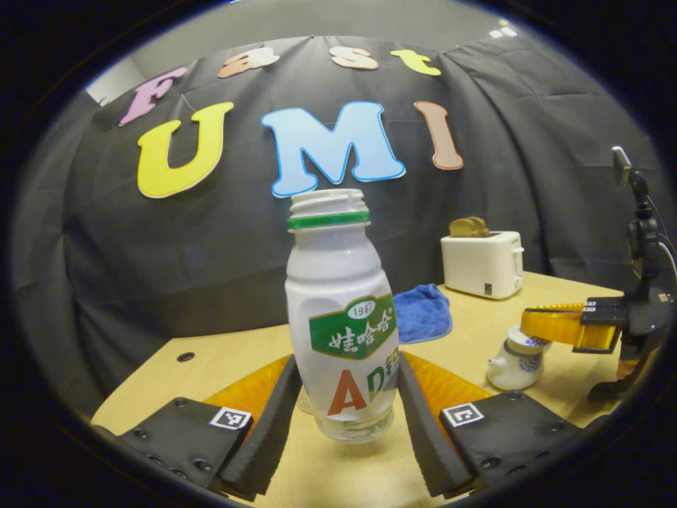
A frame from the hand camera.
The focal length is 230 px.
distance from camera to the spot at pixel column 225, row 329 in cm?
58.2 cm
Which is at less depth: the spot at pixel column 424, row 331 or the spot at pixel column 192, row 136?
The spot at pixel column 424, row 331
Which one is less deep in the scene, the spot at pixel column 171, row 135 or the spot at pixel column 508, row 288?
The spot at pixel column 508, row 288
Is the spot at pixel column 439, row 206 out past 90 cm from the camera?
No
